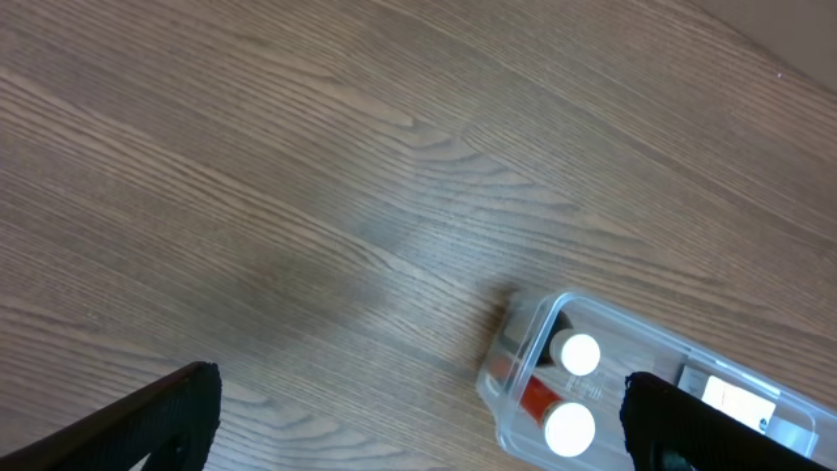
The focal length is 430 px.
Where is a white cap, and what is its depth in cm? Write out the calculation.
Pixel: (568, 424)
Edges: (544, 429), (594, 429)
Span in the image = 594 − 544 = 50 px
Physical span ≈ 3.4 cm
Distance from the camera = focal length × physical span / span in the image = 430 × 3.4 / 50 = 29.2 cm
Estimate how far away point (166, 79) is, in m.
0.360
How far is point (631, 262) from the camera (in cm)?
43.6
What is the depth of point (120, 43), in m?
0.354
